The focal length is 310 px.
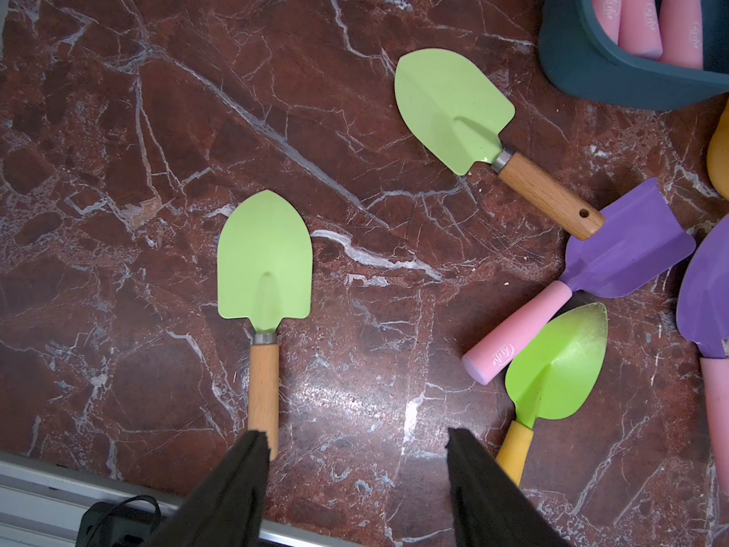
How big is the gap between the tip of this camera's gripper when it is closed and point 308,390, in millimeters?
174

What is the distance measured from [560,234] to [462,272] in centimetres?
8.9

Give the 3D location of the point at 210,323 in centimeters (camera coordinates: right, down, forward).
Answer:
(-12.8, 3.9, 25.0)

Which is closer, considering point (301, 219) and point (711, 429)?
point (301, 219)

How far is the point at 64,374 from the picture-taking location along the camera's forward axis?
24.5 cm

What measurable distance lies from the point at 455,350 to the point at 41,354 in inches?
13.49

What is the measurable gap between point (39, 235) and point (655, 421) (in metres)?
0.544

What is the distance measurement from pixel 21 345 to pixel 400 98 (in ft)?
1.179

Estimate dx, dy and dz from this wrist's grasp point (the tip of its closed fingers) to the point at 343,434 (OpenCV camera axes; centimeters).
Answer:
(-1.5, 7.9, 16.7)

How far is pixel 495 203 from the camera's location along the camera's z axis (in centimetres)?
26.0

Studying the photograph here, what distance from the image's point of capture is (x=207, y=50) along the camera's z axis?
238 mm

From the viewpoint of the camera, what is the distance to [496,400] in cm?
27.0

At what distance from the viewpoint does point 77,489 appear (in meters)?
0.249

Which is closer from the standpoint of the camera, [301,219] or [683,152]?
[301,219]

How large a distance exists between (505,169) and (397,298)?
12.7 centimetres

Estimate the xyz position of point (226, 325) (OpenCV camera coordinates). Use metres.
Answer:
(-0.115, 0.040, 0.252)

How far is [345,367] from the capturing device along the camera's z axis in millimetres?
259

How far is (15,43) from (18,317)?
7.91 inches

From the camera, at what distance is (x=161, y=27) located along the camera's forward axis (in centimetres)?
23.5

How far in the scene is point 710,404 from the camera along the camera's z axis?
0.873ft

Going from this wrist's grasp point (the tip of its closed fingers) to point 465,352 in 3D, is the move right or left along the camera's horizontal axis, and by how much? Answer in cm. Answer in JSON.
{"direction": "right", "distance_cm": 8.9}

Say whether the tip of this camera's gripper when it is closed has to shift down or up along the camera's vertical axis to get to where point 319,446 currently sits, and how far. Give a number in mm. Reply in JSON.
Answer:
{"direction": "down", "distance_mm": 89}

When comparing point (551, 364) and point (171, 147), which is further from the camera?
point (551, 364)

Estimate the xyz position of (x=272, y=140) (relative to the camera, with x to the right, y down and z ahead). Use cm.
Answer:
(-7.5, -10.1, 24.6)

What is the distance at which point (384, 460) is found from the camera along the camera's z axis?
0.266 metres
